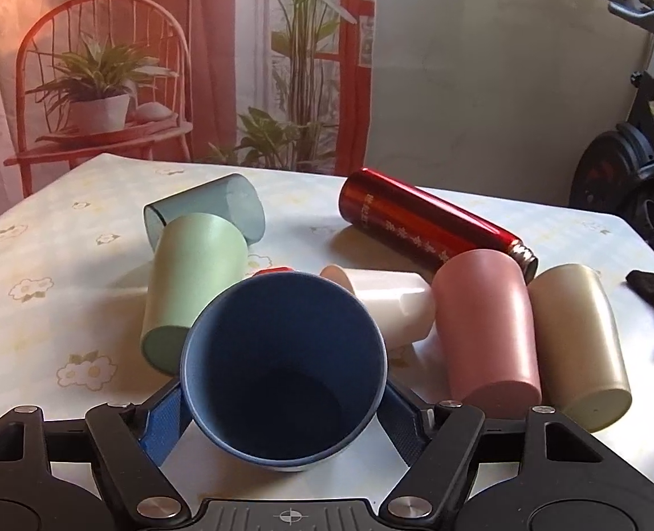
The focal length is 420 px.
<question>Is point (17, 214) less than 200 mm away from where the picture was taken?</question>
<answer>No</answer>
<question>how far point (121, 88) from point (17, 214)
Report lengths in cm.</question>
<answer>That's roughly 50.9 cm.</answer>
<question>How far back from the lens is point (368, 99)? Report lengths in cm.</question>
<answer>Close to 113.1 cm.</answer>
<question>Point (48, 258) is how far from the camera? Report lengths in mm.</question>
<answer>Maybe 363 mm.</answer>
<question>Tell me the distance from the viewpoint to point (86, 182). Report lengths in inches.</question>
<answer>Looks like 21.0 in.</answer>
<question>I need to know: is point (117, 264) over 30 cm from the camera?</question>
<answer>Yes</answer>
